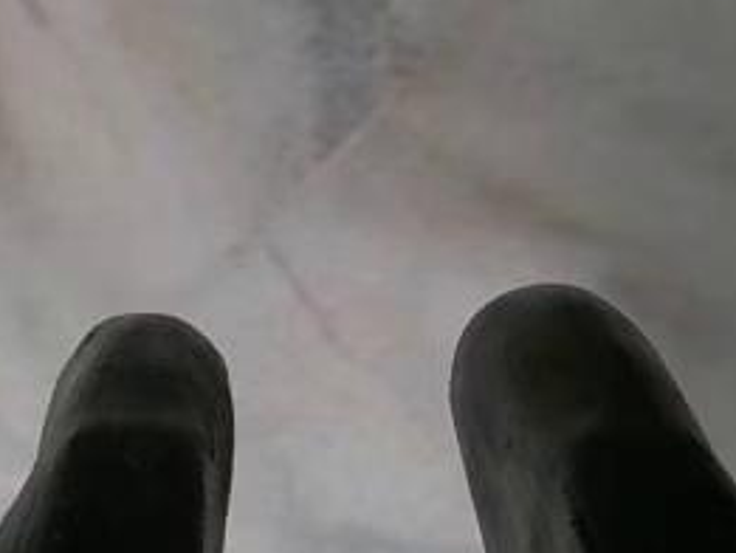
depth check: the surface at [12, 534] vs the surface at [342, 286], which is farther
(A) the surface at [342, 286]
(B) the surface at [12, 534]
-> (A) the surface at [342, 286]
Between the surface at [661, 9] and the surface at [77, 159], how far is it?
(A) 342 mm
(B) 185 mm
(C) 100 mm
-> (A) 342 mm
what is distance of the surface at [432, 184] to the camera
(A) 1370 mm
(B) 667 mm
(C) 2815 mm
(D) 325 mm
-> (B) 667 mm
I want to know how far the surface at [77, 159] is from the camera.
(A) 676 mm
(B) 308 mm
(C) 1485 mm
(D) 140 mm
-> (A) 676 mm
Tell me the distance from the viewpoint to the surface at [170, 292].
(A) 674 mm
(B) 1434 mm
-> (A) 674 mm
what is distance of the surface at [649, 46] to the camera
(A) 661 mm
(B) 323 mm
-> (A) 661 mm
